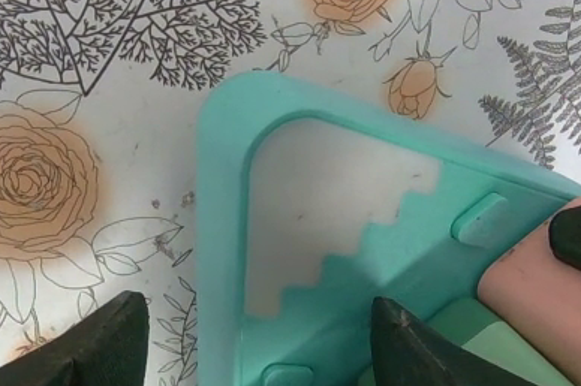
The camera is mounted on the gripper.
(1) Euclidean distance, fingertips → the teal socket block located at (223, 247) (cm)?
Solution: 2.4
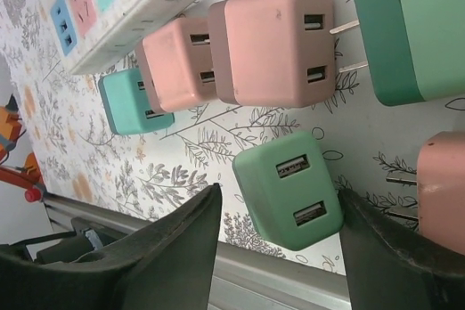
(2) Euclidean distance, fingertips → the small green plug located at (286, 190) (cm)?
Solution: 2.5
